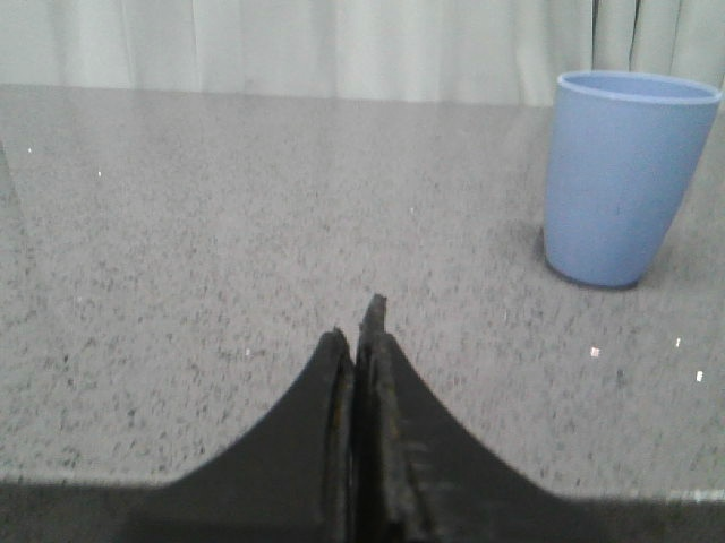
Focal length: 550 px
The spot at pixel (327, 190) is 0.0 inches above the counter.
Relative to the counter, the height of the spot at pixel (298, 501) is 4.1 inches.
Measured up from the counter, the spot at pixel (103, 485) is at 0.0 inches.
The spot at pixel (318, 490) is 4.1 inches above the counter.
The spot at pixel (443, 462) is 3.9 inches above the counter.
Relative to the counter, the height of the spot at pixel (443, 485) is 4.0 inches.
